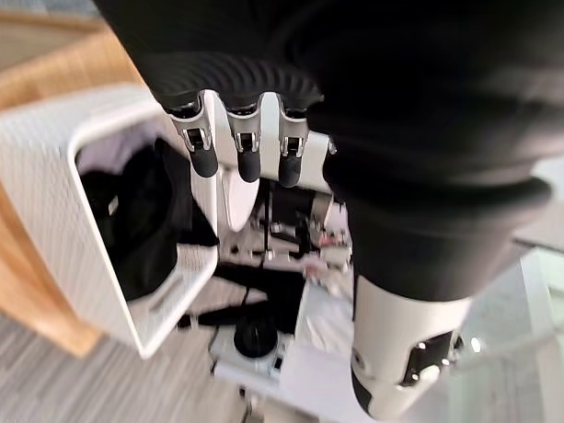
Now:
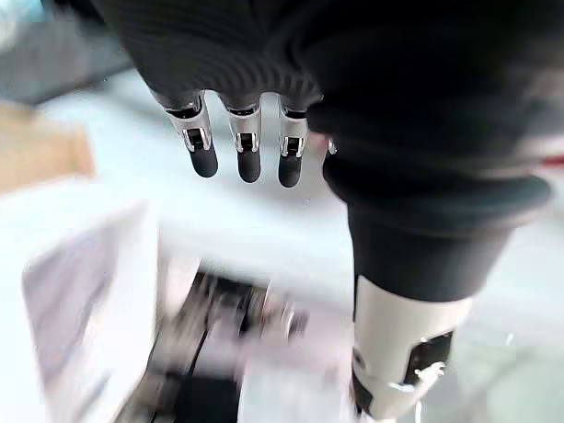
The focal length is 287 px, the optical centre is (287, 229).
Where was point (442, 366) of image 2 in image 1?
on the gripper
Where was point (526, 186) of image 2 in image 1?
on the gripper
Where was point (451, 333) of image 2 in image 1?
on the gripper
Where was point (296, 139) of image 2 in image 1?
on the gripper
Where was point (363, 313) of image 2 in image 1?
on the gripper
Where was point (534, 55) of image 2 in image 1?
on the gripper
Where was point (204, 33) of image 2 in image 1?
on the gripper
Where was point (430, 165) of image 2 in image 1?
on the gripper
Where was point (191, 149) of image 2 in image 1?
on the gripper
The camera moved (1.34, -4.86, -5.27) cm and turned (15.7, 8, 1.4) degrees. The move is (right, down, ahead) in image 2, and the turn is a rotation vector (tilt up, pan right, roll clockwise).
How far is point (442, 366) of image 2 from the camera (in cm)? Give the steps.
In image 1: it moves with the camera, so can't triangulate
Estimated depth ≈ 8.1 cm
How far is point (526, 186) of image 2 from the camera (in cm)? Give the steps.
In image 1: it moves with the camera, so can't triangulate
Estimated depth ≈ 5.2 cm
